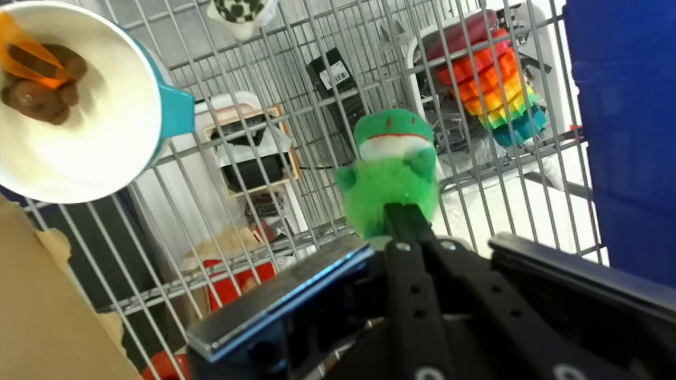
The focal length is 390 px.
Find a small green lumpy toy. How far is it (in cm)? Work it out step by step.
Position in the image: (386, 178)
Opposite edges: (338, 185), (435, 158)
Apparent size = sqrt((435 - 338)**2 + (185 - 158)**2) = 101 px
True size ~ 4.5 cm
Depth = focal length * true size / apparent size = 390 * 4.5 / 101 = 17.4 cm
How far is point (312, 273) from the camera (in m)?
0.111
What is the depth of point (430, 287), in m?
0.100
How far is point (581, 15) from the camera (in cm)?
29.3
